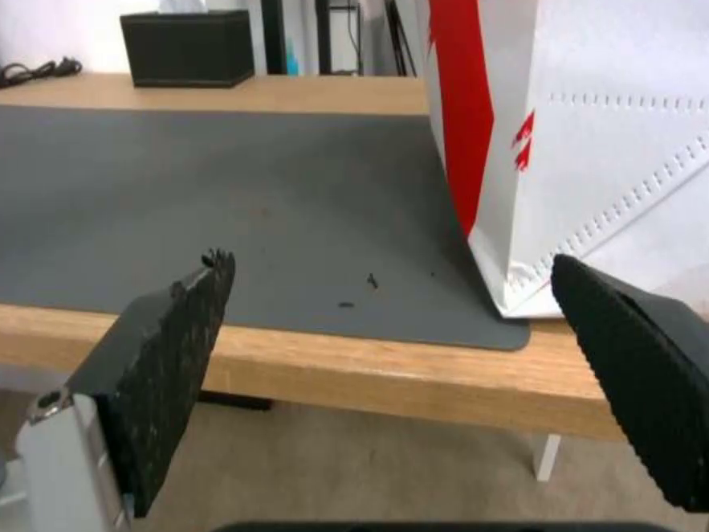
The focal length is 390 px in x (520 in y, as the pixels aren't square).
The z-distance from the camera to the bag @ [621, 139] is 19.1cm.
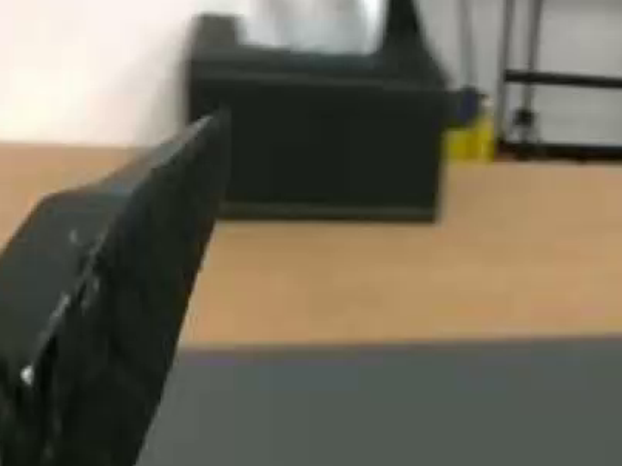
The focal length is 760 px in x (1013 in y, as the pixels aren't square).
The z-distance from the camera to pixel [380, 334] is 48.7cm.
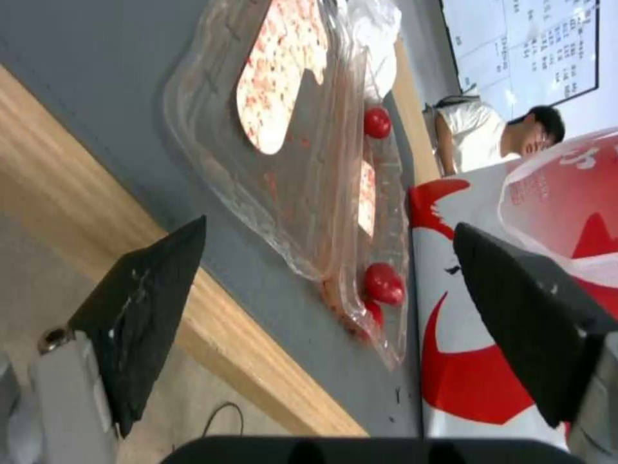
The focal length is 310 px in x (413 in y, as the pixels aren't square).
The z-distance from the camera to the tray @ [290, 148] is 19.9cm.
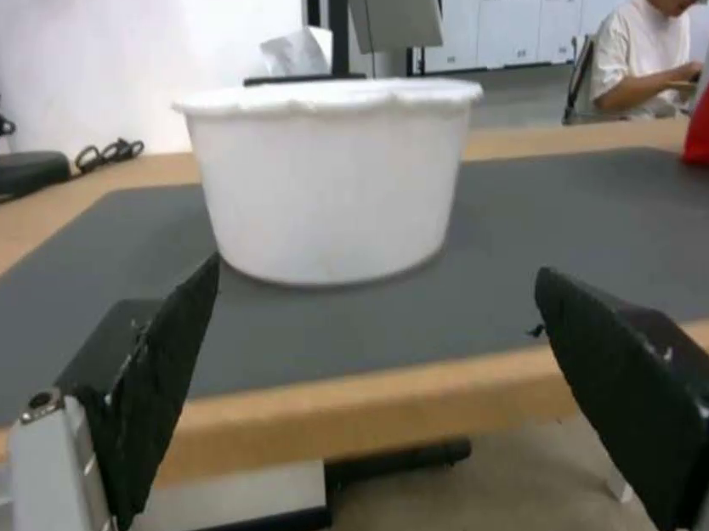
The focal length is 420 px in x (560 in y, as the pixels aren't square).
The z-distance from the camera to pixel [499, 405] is 20.3cm.
